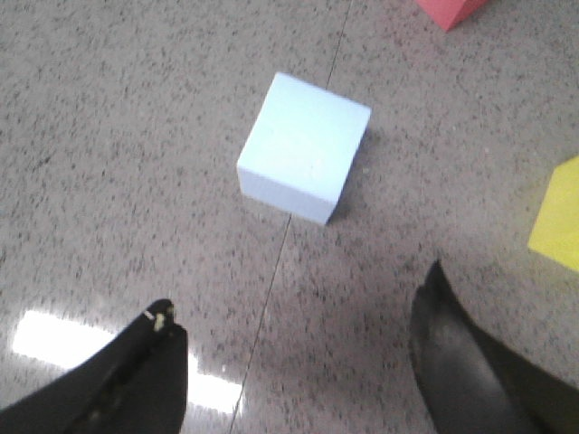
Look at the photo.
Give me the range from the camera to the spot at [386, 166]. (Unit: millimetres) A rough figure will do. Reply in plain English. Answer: About 310 mm.
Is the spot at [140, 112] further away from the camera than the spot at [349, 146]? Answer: yes
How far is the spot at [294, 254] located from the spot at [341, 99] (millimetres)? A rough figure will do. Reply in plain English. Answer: Close to 103 mm.
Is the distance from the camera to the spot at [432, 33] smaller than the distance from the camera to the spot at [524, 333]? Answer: no
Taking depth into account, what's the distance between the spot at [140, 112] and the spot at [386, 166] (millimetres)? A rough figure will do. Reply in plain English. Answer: I'd say 174 mm.
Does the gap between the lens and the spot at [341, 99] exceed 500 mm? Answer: no
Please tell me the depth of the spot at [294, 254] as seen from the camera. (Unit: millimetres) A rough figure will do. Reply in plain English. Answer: 292 mm or so.
